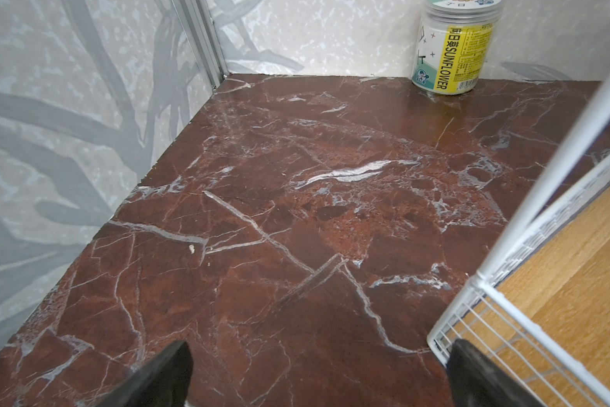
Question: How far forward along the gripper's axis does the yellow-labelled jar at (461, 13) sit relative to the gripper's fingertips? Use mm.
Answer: 262 mm

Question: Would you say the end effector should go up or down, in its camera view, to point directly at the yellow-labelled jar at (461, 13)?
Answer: up

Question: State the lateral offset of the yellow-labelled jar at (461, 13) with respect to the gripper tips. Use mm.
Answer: right by 148 mm

